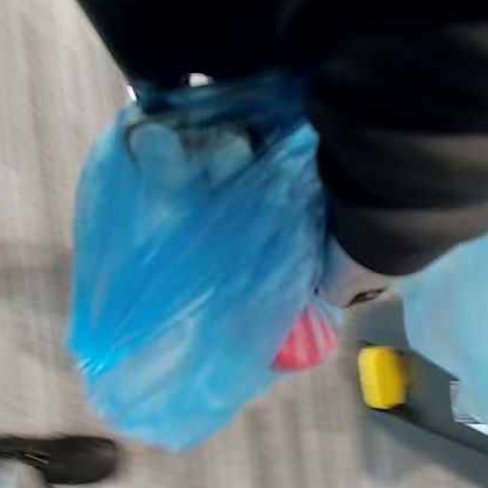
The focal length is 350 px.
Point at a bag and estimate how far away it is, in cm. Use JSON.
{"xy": [200, 207], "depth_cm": 8.1}
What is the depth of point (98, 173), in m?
0.084
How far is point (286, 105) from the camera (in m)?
0.074
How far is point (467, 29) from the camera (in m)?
0.040
